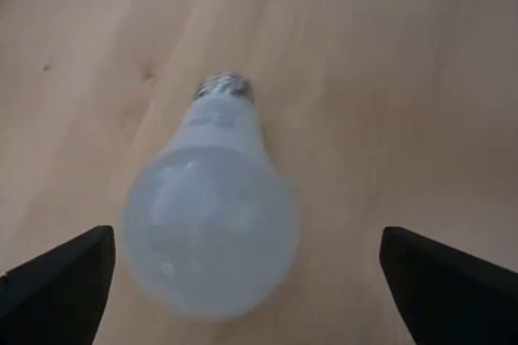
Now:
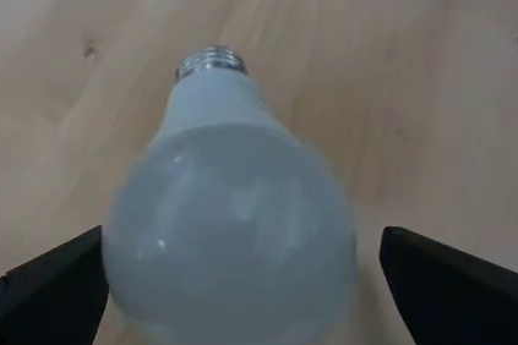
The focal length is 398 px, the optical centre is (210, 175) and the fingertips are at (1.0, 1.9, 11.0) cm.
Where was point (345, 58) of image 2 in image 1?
[359, 55]
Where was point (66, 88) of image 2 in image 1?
[133, 107]
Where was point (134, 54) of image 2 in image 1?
[182, 73]
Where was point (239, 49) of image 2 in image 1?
[267, 60]
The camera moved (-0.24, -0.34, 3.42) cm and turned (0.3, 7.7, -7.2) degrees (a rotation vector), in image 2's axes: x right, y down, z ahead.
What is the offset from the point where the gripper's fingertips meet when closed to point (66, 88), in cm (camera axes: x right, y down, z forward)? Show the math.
Same point in image 1: (133, 107)
Lens distortion: small
With the camera's turn undone = (133, 107) rotated by (-0.3, -7.7, 7.2) degrees = (85, 94)
Parallax in x = 85 - 66 = 19 px
Pixels from centre = 85 - 210 = -125 px
Depth = (focal length × move right - pixels from centre × move ahead) / parallax = (398 × (-0.24) - (-125) × 3.42) / 19 = (-95.52 - (-427.5)) / 19 = 331.98 / 19 = 17.5 cm
Right of the camera = (x - centre x) × depth / focal length = (66 - 210) × 17.5 / 398 = -6.3 cm
Down from the camera = (y - centre y) × depth / focal length = (88 - 175) × 17.5 / 398 = -3.8 cm
From the fingertips = (right, down, depth) - fingertips = (-6.3, -3.8, 17.5) - (1.0, 1.9, 11.0) = (-7.3, -5.7, 6.5) cm
Is that point where the fingertips would close? no
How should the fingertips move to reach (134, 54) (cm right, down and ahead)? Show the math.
Same point in image 1: (182, 73)
Lens distortion: small
With the camera's turn undone = (182, 73) rotated by (-0.3, -7.7, 7.2) degrees = (141, 67)
Parallax in y = 67 - 54 = 13 px
Pixels from centre = 67 - 175 = -108 px
Depth = (focal length × move down - pixels from centre × move ahead) / parallax = (398 × (-0.34) - (-108) × 3.42) / 13 = (-135.32 - (-369.36)) / 13 = 234.04 / 13 = 18.0 cm
Right of the camera = (x - centre x) × depth / focal length = (134 - 210) × 18.0 / 398 = -3.4 cm
Down from the camera = (y - centre y) × depth / focal length = (54 - 175) × 18.0 / 398 = -5.5 cm
From the fingertips = (right, down, depth) - fingertips = (-3.4, -5.5, 18.0) - (1.0, 1.9, 11.0) = (-4.4, -7.4, 7.0) cm
Is that point where the fingertips would close? no
